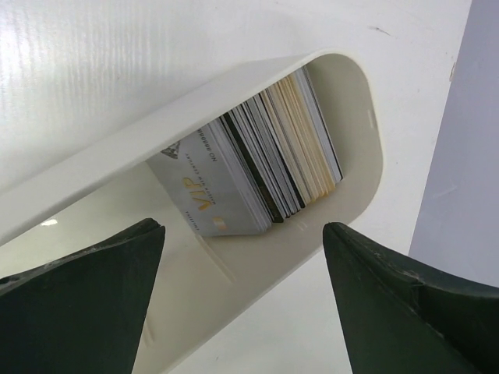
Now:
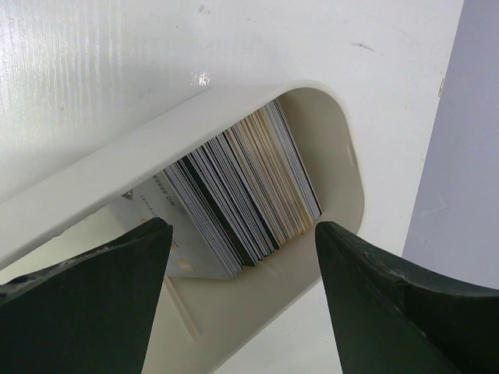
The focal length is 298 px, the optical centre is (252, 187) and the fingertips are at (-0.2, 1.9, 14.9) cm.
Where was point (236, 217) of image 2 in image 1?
[269, 175]
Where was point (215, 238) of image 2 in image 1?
[250, 194]
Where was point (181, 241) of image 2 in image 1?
[218, 198]
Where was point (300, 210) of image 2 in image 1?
[324, 172]
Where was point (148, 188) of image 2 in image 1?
[193, 146]
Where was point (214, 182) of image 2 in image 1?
[251, 140]
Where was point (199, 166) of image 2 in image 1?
[239, 123]
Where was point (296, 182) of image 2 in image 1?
[320, 143]
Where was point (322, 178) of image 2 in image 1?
[343, 145]
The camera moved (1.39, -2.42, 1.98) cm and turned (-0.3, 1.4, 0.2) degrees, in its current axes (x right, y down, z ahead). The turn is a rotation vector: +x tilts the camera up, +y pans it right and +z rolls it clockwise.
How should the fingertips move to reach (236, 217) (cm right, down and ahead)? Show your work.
Match in image 1: (269, 175)
Lens distortion: small
Without the rotation = (269, 175) rotated by (0.3, -1.4, -0.2) degrees = (262, 173)
Shift in y = 173 - 217 = -44 px
Pixels from centre = 173 - 187 = -14 px
Depth = (focal length * move down - pixels from centre * move ahead) / shift = (298 * (-2.42) - (-14) * 1.98) / (-44) = (-721.16 - (-27.72)) / (-44) = -693.44 / (-44) = 15.8 cm
Right of the camera = (x - centre x) * depth / focal length = (236 - 252) * 15.8 / 298 = -0.8 cm
Down from the camera = (y - centre y) * depth / focal length = (217 - 187) * 15.8 / 298 = 1.6 cm
Offset = (right, down, depth) - fingertips = (-0.8, 1.6, 15.8) - (-0.2, 1.9, 14.9) = (-0.6, -0.3, 0.9) cm
Would closing now pinch that exact spot? maybe
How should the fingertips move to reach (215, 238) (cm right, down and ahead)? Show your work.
Match in image 1: (250, 194)
Lens distortion: small
Without the rotation = (250, 194) rotated by (0.3, -1.4, -0.2) degrees = (243, 192)
Shift in y = 192 - 238 = -46 px
Pixels from centre = 192 - 187 = 5 px
Depth = (focal length * move down - pixels from centre * move ahead) / shift = (298 * (-2.42) - 5 * 1.98) / (-46) = (-721.16 - 9.9) / (-46) = -731.06 / (-46) = 15.9 cm
Right of the camera = (x - centre x) * depth / focal length = (215 - 252) * 15.9 / 298 = -2.0 cm
Down from the camera = (y - centre y) * depth / focal length = (238 - 187) * 15.9 / 298 = 2.7 cm
Offset = (right, down, depth) - fingertips = (-2.0, 2.7, 15.9) - (-0.2, 1.9, 14.9) = (-1.8, 0.8, 1.0) cm
Would closing now pinch that exact spot? maybe
